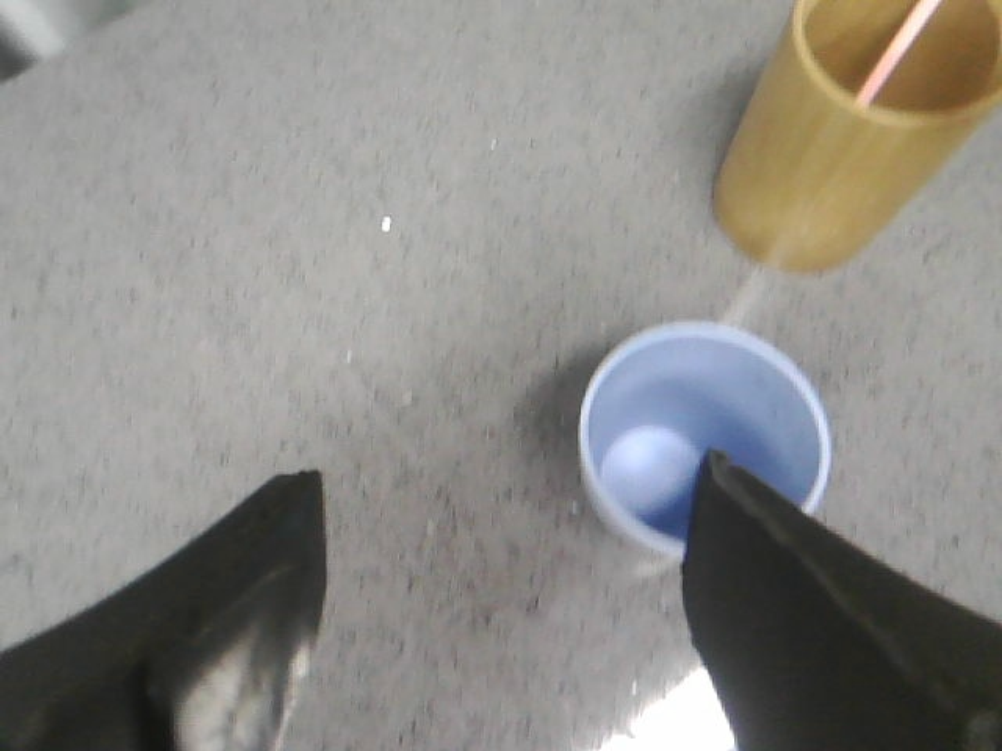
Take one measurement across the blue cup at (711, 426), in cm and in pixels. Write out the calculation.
Actual size ≈ 8.0 cm
Opposite edges: (583, 471), (815, 391)
Apparent size = √((815 − 583)² + (471 − 391)²) = 245 px
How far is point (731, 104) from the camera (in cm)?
40.8
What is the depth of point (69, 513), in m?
0.350
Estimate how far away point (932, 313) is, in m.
0.367
